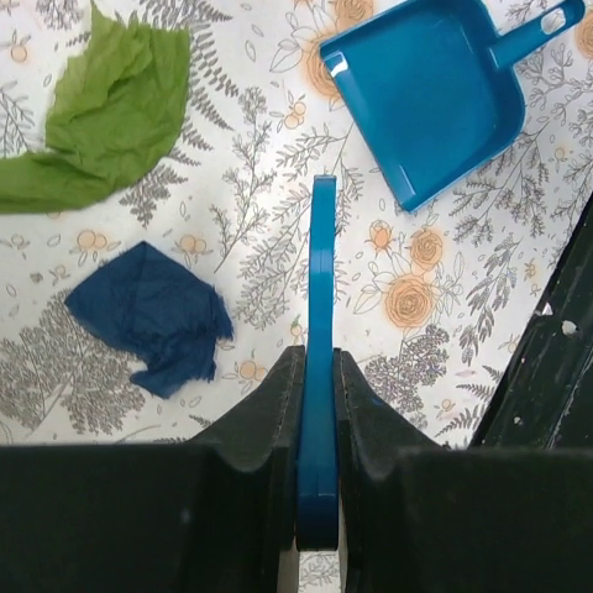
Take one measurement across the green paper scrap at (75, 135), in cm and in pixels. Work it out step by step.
Physical span ≈ 14.8 cm
Opposite edges: (1, 213), (175, 31)
Span in pixels = sqrt((175 - 1)^2 + (213 - 31)^2) = 252 px
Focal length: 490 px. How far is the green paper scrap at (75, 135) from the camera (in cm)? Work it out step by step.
Distance = focal length * physical span / span in pixels = 490 * 14.8 / 252 = 28.8 cm
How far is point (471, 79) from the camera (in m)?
0.352
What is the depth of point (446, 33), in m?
0.341
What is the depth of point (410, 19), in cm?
33.1
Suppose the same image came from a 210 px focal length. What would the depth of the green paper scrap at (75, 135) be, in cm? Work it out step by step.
Distance = focal length * physical span / span in pixels = 210 * 14.8 / 252 = 12.3 cm
